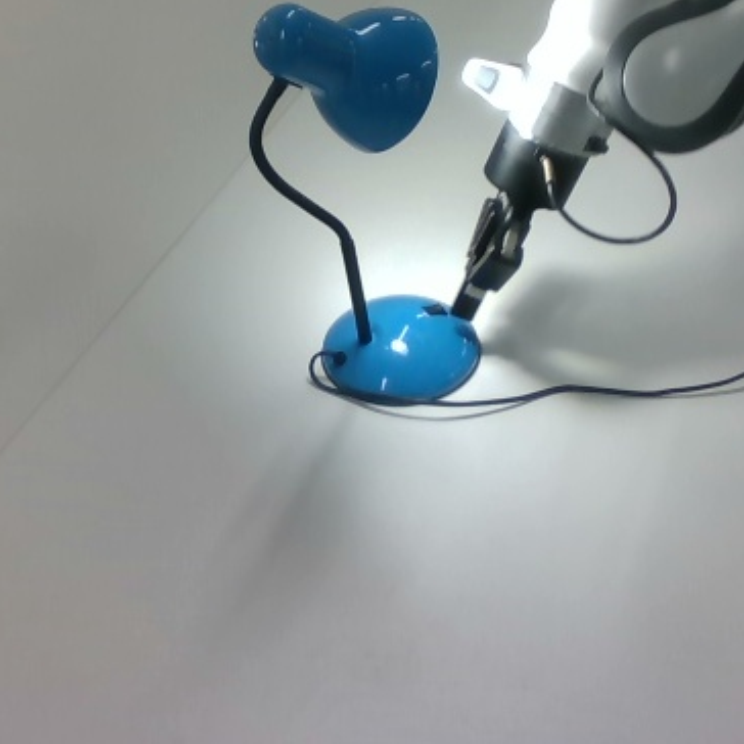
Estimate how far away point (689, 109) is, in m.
0.83
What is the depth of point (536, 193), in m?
0.99
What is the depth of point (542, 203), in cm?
99.2
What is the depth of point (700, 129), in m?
0.83
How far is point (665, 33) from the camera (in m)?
0.83
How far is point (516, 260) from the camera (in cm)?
98.7
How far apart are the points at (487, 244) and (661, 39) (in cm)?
25.6
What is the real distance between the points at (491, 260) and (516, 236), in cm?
3.1
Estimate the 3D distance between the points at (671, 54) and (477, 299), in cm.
30.5
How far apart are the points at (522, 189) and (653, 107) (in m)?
0.17
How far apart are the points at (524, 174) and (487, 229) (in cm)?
6.3
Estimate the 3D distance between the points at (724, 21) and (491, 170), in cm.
24.6
